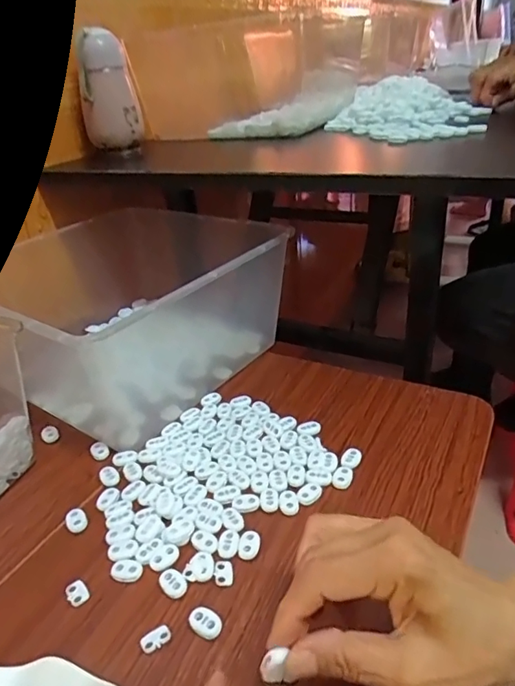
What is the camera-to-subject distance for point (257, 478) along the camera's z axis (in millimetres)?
422

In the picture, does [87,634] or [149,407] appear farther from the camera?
[149,407]

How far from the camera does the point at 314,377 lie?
56.3 cm

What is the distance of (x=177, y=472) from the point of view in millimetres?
431

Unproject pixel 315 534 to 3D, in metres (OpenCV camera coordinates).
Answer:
(0.033, 0.108, 0.279)

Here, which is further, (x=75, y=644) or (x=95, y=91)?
(x=95, y=91)

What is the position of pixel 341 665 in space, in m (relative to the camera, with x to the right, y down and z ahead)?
(0.039, 0.152, 0.234)

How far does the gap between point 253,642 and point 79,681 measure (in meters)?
0.103

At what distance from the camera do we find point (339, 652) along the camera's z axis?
9.25 inches

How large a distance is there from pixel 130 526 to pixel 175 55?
2.635 feet

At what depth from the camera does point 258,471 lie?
42.9 cm

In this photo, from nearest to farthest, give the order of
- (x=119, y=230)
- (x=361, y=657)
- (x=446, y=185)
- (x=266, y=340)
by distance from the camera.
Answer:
(x=361, y=657) → (x=446, y=185) → (x=266, y=340) → (x=119, y=230)

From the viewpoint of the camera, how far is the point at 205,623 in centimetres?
31.7

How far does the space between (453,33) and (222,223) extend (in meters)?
2.213

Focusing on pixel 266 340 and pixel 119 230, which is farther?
pixel 119 230

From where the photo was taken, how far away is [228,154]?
0.727 meters

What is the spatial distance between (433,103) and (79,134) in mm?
495

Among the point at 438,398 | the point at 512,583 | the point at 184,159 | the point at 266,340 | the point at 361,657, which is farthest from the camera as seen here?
the point at 184,159

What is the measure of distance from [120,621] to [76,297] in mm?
467

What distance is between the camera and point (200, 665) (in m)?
0.302

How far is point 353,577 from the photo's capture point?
0.769 feet

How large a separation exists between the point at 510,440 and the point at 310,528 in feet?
2.889

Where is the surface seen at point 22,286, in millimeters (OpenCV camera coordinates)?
(-308, -74, 653)
